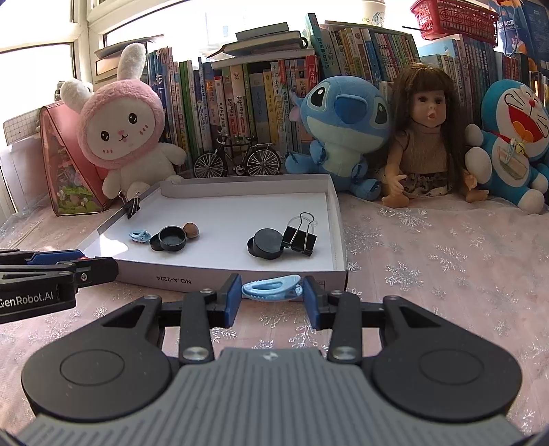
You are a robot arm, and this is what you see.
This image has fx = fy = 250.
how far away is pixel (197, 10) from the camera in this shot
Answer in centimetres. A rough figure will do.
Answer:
55 centimetres.
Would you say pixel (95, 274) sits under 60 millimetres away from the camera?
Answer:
No.
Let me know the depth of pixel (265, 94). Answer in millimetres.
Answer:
482 millimetres.
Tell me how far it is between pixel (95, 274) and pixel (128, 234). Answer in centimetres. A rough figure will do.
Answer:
21 centimetres.
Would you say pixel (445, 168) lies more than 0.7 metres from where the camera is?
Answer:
No.
